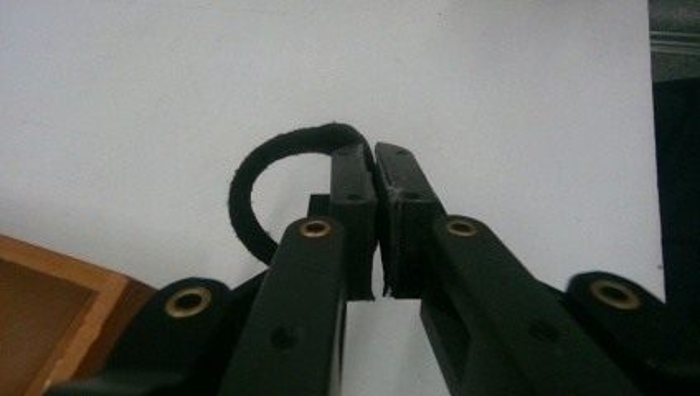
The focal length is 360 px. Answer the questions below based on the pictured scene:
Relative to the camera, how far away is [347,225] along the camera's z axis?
0.084m

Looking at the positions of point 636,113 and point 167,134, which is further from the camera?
point 167,134

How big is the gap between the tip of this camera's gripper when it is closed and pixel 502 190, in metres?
0.078

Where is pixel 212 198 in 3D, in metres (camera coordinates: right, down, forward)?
(-0.068, 0.000, 0.175)

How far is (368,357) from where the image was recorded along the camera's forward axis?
131 millimetres

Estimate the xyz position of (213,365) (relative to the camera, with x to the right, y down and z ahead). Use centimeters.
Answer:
(-2.1, 2.6, 5.6)

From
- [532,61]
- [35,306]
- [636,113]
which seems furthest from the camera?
[532,61]

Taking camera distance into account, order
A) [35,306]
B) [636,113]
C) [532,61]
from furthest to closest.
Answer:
1. [532,61]
2. [636,113]
3. [35,306]

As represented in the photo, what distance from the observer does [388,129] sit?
0.180m

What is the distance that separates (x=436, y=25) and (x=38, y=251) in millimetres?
216

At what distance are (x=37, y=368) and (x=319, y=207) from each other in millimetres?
138

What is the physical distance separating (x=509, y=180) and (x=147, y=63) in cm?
23.2

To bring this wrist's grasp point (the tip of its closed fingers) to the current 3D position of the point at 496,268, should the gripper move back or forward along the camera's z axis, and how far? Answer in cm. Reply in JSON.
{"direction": "back", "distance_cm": 4.2}

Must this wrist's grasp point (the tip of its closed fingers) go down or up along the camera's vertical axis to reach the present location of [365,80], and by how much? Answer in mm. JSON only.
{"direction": "up", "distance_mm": 61}

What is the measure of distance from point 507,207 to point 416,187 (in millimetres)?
80

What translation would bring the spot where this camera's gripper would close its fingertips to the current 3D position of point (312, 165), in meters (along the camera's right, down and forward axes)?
(-0.023, -0.011, 0.068)

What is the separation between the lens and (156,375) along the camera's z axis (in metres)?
0.048

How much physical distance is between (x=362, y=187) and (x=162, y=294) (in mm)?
48

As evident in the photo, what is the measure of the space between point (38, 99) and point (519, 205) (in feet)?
0.965

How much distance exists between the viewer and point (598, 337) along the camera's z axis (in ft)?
0.186

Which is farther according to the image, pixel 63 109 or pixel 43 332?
pixel 63 109

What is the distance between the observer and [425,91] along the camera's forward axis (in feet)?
0.618

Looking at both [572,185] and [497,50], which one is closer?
[572,185]

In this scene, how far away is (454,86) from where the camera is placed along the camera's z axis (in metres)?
0.187

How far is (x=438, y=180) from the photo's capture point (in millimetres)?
162

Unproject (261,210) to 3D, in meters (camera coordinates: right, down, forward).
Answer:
(-0.041, 0.006, 0.168)

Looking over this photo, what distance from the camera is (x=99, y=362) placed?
0.098m
